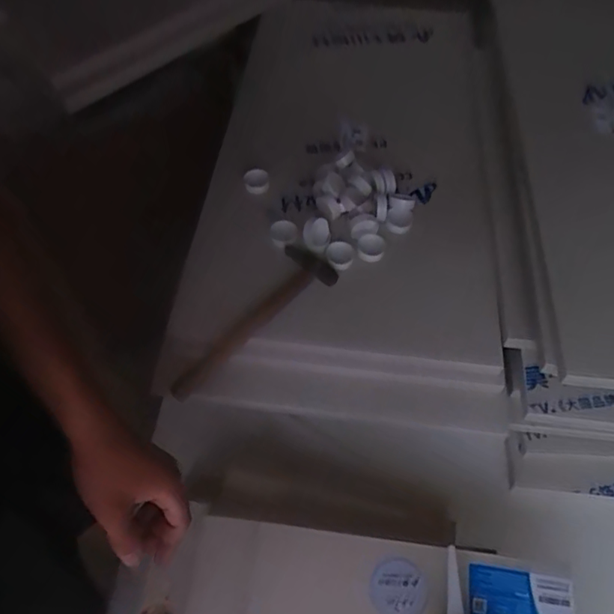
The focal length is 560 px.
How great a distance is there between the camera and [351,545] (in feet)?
1.846

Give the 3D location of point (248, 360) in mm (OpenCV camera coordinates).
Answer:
(-68, 62, 647)

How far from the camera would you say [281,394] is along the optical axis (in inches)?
25.42

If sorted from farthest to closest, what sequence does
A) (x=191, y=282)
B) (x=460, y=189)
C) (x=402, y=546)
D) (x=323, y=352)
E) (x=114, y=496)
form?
(x=191, y=282) → (x=460, y=189) → (x=323, y=352) → (x=402, y=546) → (x=114, y=496)

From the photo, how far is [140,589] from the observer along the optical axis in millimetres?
573

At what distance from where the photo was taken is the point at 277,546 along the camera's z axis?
1.814 feet

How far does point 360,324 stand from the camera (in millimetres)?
812

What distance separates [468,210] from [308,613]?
0.515m

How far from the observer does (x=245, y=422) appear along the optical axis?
679mm

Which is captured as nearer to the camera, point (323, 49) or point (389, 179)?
point (389, 179)

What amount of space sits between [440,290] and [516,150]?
203 millimetres

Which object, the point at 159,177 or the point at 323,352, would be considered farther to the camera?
the point at 159,177

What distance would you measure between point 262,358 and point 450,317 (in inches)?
10.91

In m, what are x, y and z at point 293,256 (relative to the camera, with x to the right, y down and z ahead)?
(-0.017, -0.061, 0.676)

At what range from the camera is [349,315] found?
2.658 ft

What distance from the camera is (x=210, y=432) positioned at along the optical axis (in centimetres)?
68.3

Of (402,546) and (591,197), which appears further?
(591,197)

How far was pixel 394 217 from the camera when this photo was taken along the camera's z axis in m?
0.711

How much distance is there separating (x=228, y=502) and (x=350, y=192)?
1.343 ft

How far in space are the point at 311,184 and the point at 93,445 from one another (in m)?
0.416

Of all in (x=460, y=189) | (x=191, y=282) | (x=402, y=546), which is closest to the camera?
(x=402, y=546)

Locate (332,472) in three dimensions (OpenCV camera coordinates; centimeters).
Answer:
(3.0, 20.0, 67.5)

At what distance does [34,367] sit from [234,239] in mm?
390
